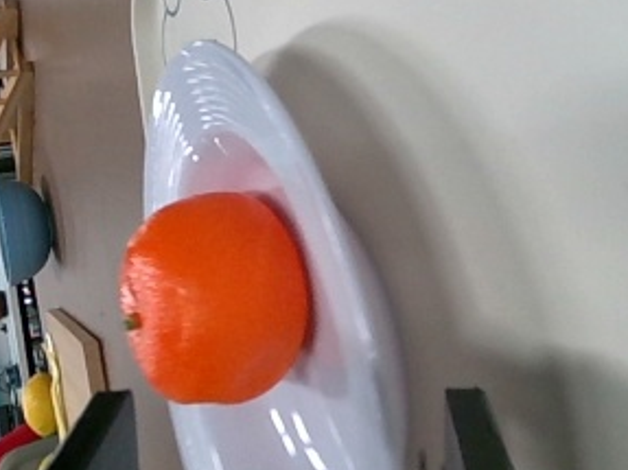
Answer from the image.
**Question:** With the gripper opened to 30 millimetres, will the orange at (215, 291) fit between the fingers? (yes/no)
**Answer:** no

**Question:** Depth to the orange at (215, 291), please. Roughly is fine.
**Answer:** 11 inches

